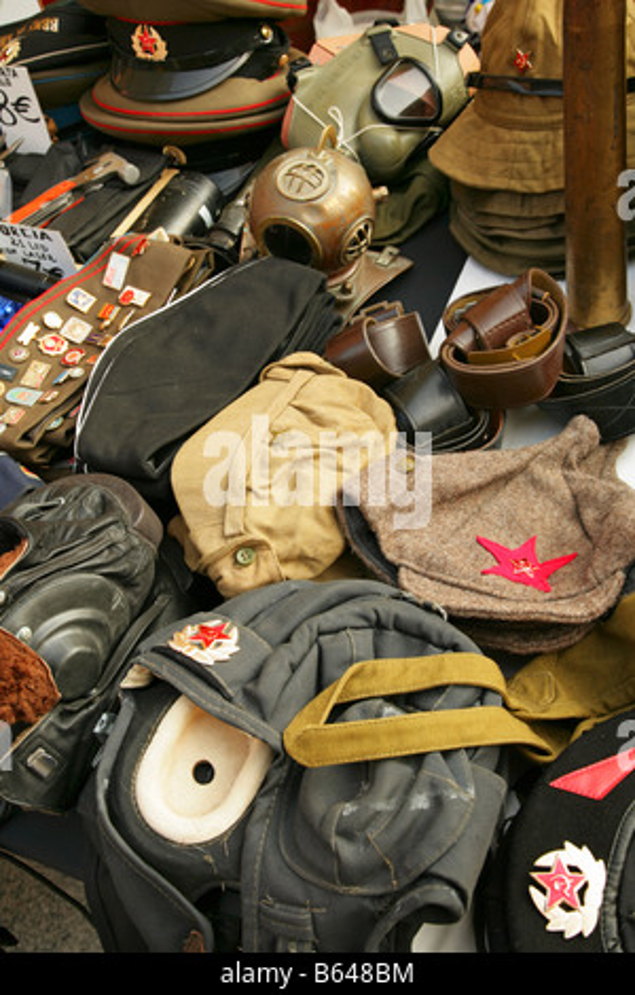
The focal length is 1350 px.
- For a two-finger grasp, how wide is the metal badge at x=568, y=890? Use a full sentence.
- A grasp on the metal badge at x=568, y=890 requires a jaw opening of about 0.045 metres.
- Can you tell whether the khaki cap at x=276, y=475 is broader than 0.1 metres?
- yep
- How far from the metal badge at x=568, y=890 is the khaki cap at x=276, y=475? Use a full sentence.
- The vector from the khaki cap at x=276, y=475 to the metal badge at x=568, y=890 has a length of 0.383 metres.
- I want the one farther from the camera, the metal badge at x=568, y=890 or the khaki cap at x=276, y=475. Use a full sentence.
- Comparing how far the metal badge at x=568, y=890 and the khaki cap at x=276, y=475 are from the camera, the farther is the khaki cap.
